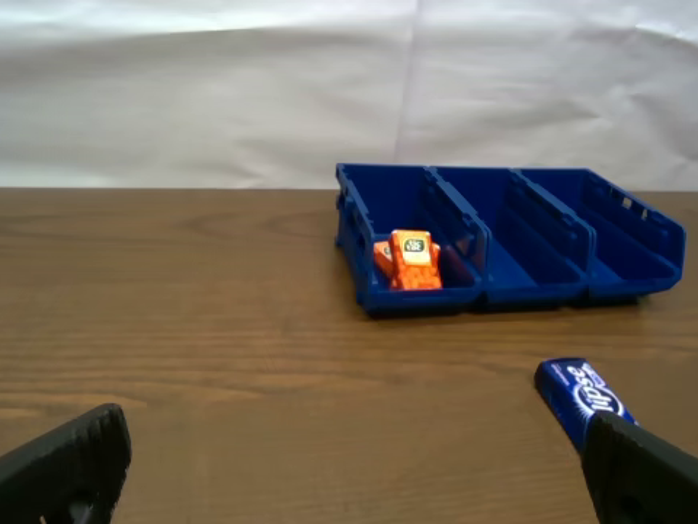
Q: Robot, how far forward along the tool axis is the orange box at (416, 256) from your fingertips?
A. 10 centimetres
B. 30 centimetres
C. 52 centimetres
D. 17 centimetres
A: B. 30 centimetres
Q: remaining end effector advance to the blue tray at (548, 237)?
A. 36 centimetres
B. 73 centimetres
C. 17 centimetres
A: A. 36 centimetres
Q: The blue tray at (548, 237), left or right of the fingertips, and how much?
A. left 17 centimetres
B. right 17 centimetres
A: B. right 17 centimetres
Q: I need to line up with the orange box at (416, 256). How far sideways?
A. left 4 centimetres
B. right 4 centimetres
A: B. right 4 centimetres
